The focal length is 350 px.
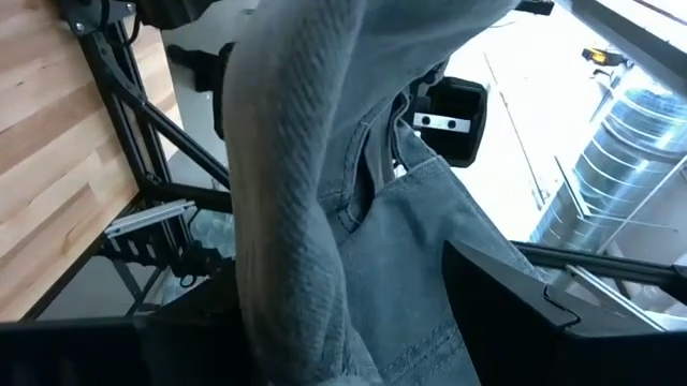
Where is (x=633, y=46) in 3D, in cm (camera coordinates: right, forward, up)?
(156.3, 186.8, 81.3)

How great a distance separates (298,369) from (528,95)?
487.4cm

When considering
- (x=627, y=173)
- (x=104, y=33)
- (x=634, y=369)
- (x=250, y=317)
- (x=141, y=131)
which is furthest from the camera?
(x=627, y=173)

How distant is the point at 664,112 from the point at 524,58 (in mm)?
2317

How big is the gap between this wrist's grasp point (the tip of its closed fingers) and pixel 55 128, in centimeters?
55.6

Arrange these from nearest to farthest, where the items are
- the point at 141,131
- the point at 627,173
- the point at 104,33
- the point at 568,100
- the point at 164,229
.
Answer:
the point at 104,33, the point at 141,131, the point at 164,229, the point at 627,173, the point at 568,100

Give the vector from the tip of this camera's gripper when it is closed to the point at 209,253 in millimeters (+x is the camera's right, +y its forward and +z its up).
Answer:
(-345, 743, -122)

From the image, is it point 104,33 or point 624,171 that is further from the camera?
point 624,171

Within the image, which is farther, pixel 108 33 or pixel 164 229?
pixel 164 229

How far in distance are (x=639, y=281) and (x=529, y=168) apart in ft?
11.988

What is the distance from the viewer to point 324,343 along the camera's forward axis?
0.216 feet

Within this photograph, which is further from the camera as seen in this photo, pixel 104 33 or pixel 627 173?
pixel 627 173

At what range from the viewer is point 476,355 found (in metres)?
0.086

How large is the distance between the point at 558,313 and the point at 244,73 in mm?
71

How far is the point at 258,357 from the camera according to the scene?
0.067m

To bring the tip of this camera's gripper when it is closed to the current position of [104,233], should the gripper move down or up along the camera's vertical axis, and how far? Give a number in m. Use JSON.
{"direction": "down", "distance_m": 0.045}

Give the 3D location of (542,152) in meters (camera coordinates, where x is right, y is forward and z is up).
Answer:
(2.253, 3.962, 0.498)

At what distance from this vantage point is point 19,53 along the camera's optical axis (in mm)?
410

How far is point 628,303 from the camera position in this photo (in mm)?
596

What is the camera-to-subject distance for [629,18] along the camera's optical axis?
198.3cm

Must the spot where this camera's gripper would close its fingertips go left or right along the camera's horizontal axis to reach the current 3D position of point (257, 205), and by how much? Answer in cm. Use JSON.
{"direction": "left", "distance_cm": 2.6}

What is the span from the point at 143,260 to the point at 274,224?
832 mm

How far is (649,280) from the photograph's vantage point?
0.632 m

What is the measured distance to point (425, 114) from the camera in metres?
0.269

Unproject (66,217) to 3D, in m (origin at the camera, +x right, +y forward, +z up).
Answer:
(-0.418, 0.513, -0.031)

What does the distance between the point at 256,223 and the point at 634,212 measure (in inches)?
133.37

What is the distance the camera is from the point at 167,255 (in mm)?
801
